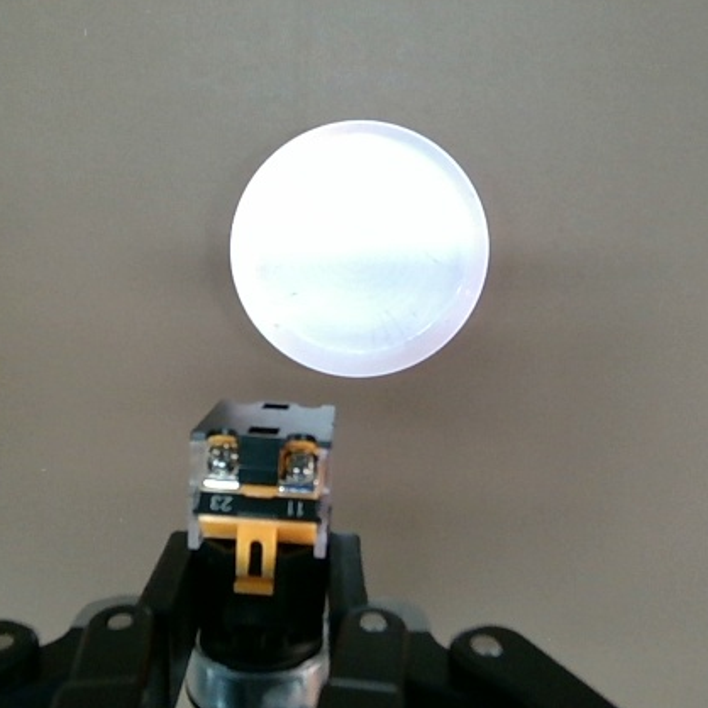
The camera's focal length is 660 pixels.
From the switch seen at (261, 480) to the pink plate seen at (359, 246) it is thirty-six centimetres.
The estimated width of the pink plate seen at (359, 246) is eighteen centimetres.
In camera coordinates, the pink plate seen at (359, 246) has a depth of forty-eight centimetres.
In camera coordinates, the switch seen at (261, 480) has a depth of thirteen centimetres.
